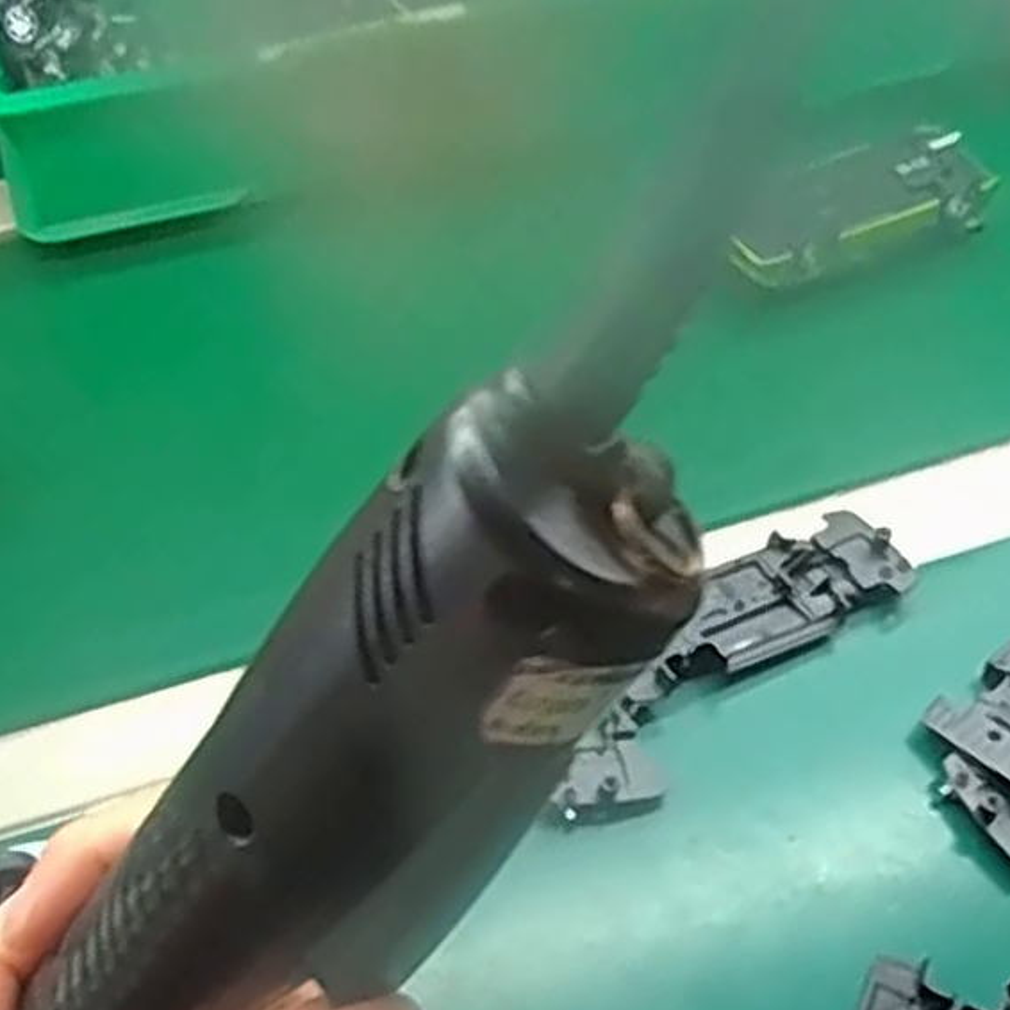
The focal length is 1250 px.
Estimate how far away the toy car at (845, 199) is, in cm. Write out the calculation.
Endpoints: (728, 263), (991, 174)
Actual span ≈ 12.8 cm
Span in pixels = √((991 - 728)² + (263 - 174)²) = 278 px
Distance = focal length × actual span / span in pixels = 1250 × 12.8 / 278 = 57.6 cm
